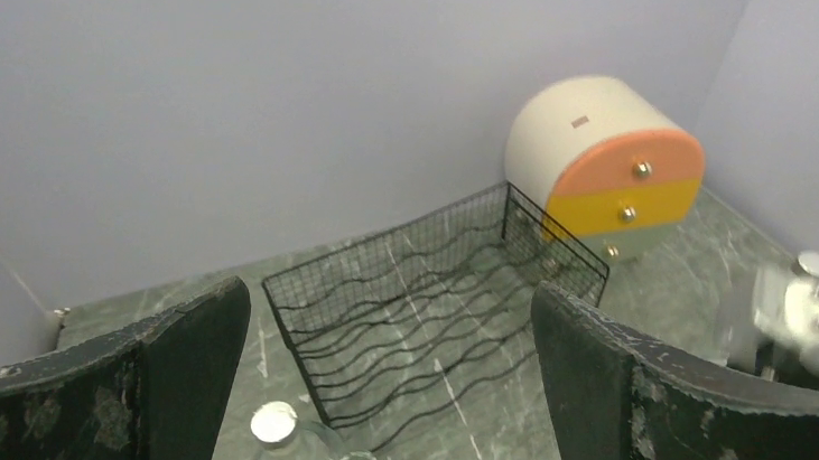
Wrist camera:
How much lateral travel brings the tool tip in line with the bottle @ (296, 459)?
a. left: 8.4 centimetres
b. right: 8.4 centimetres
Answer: a. left: 8.4 centimetres
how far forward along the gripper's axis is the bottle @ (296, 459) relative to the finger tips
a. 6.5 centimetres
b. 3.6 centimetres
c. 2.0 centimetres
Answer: c. 2.0 centimetres
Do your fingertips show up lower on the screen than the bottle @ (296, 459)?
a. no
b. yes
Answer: a. no
